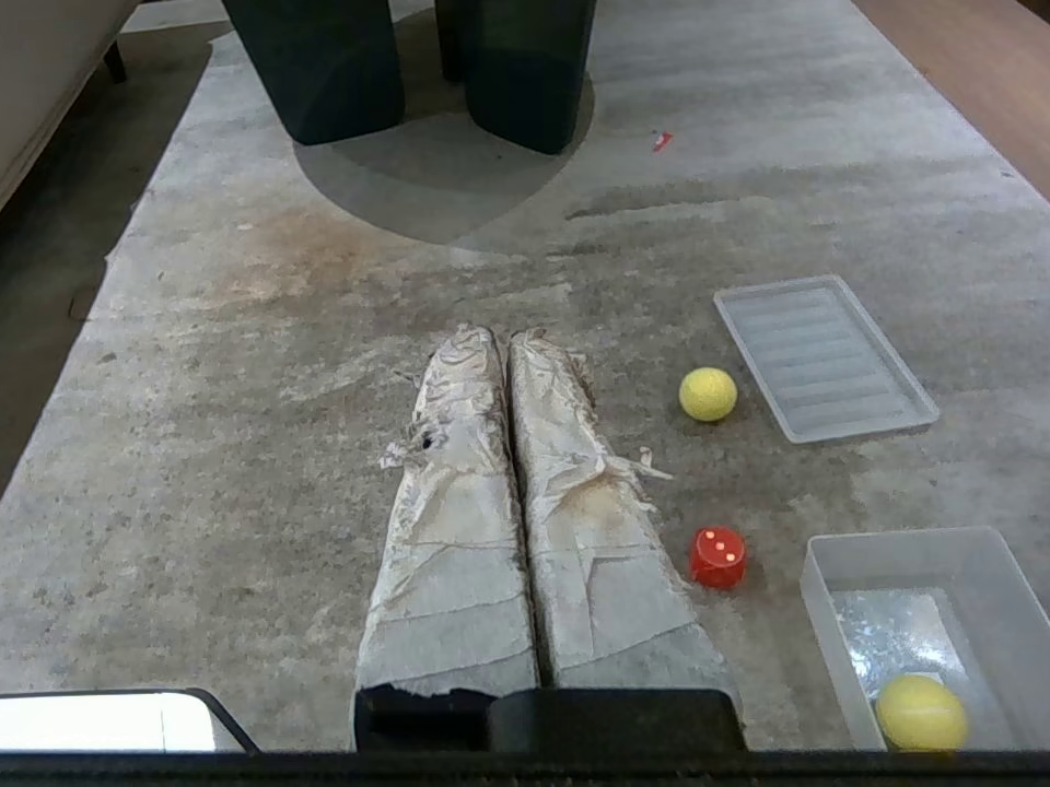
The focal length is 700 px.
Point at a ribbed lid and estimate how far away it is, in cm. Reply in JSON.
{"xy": [820, 354], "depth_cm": 91.0}
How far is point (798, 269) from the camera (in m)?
1.018
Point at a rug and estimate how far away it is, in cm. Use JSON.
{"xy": [307, 361], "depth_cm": 101.8}
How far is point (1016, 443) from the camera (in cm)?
79.5
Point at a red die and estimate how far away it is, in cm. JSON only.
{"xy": [719, 558], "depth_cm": 69.6}
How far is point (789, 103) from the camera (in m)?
1.310
